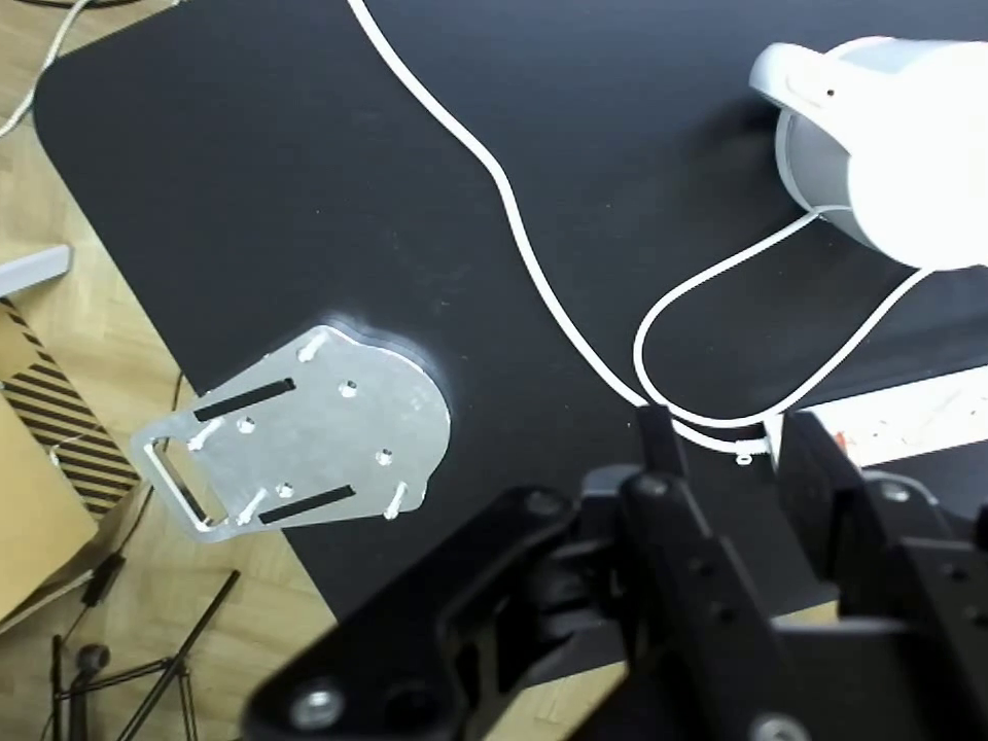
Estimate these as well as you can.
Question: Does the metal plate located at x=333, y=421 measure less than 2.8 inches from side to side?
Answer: no

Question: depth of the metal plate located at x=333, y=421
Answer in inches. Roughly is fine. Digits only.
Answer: 26

